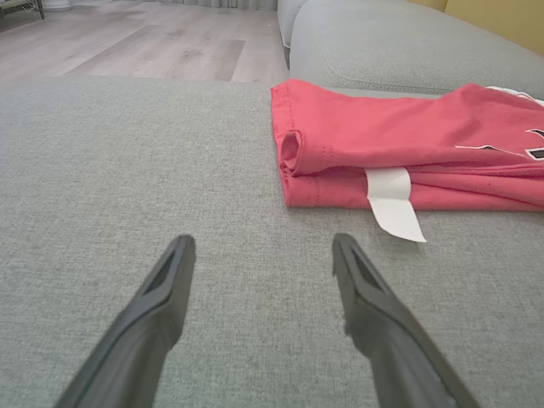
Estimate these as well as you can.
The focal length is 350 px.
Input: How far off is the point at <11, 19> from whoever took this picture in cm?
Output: Around 232.9 cm.
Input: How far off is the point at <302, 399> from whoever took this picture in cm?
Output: Around 13.0 cm.
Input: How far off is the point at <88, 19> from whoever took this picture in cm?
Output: Around 246.1 cm.
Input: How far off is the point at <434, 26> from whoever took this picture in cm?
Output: Around 88.3 cm.
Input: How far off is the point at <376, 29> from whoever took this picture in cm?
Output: Around 79.3 cm.
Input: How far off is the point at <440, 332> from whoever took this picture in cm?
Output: Around 15.4 cm.
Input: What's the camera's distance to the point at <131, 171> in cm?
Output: 23.0 cm from the camera.
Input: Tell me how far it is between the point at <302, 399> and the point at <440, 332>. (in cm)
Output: Around 7.0 cm, point to point.
